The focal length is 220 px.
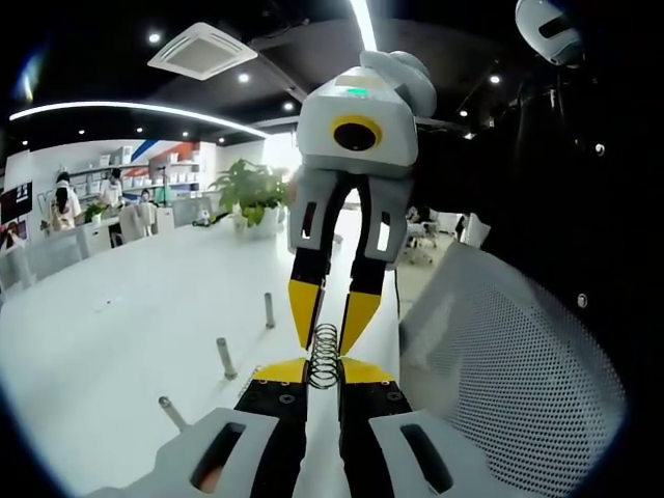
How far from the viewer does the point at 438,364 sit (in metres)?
0.217

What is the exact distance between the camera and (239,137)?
5270 millimetres

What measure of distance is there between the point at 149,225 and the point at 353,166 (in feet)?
9.702

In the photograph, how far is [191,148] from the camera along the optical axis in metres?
4.426

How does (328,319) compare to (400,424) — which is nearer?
(400,424)

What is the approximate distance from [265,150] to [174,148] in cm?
249.3

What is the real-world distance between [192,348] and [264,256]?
42.8cm

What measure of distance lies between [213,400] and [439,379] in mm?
256

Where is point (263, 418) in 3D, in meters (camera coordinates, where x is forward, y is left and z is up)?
(0.052, 0.020, -0.050)

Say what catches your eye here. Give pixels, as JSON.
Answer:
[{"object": "thin wire coil spring", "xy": [325, 354]}, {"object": "grey mesh chair", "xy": [518, 362]}]

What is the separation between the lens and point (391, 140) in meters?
0.103

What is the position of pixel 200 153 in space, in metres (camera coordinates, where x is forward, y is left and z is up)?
(4.769, 3.485, 2.855)

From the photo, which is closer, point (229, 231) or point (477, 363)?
point (477, 363)

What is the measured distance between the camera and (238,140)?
531.1 centimetres

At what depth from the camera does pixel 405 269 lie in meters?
2.922

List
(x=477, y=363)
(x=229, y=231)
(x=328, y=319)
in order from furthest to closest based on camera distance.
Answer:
(x=229, y=231) > (x=328, y=319) > (x=477, y=363)

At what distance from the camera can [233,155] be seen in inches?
214.17

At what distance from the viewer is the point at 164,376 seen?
0.191 meters
